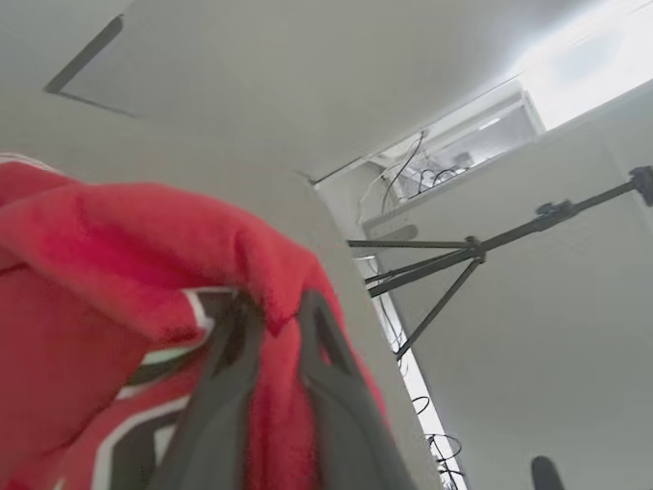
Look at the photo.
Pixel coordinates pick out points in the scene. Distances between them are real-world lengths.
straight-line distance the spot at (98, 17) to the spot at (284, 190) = 26.1 cm
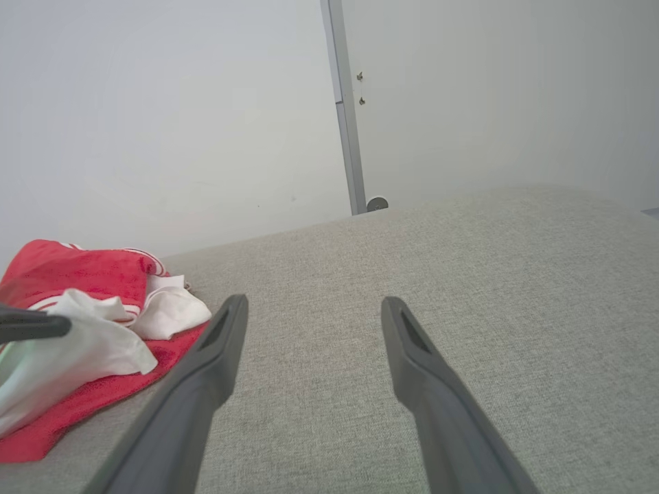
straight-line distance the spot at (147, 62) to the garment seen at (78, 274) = 41.2 cm
